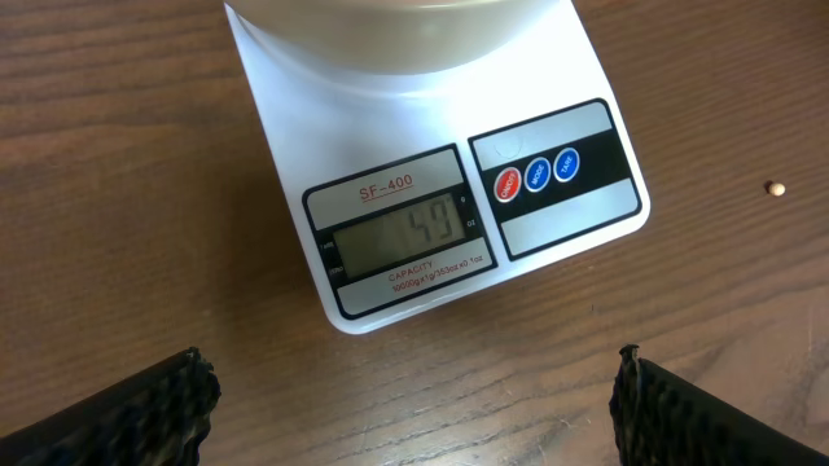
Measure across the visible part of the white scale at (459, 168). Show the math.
Actual size ≈ 14.7 cm
Edge pixels: (278, 175), (600, 68)
Apparent size = √((600 - 278)² + (175 - 68)²) = 339 px
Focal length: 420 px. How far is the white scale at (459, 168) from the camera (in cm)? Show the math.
Depth = focal length × actual size / apparent size = 420 × 14.7 / 339 = 18.2 cm
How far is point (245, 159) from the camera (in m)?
0.189
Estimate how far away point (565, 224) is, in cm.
18.2
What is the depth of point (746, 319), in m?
0.198
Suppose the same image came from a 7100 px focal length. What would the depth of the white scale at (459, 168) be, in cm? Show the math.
Depth = focal length × actual size / apparent size = 7100 × 14.7 / 339 = 307.9 cm
